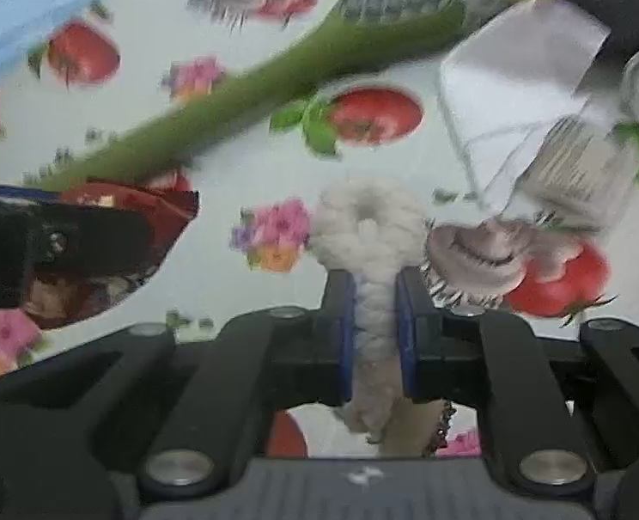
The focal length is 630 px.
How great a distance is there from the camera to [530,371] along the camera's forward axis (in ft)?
0.265

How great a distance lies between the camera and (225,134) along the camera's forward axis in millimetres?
431

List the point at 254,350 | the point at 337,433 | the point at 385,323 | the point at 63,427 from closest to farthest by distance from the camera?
1. the point at 63,427
2. the point at 254,350
3. the point at 385,323
4. the point at 337,433

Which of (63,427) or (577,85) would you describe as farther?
(577,85)

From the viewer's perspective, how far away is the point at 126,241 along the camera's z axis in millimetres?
172

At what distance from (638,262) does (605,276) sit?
0.024 metres

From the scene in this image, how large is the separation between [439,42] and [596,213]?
0.201 m

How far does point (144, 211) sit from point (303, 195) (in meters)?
0.209

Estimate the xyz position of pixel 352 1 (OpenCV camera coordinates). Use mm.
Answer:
(24, -197, 459)

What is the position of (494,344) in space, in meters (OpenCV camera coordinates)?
(0.025, 0.013, 0.091)

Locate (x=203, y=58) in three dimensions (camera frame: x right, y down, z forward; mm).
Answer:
(-96, -162, 496)

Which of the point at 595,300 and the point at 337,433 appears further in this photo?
the point at 595,300

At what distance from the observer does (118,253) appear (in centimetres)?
17.1

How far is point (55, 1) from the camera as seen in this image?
576mm

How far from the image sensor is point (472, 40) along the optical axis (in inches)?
16.87

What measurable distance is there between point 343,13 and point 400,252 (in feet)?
1.170

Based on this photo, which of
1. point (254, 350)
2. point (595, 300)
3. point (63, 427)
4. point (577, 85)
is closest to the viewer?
point (63, 427)

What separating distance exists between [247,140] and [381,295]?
0.992 feet

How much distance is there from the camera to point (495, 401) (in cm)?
7.4

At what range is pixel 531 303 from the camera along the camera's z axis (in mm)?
319

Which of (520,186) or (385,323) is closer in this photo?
(385,323)

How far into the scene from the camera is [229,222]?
0.376m

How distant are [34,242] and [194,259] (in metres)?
0.241
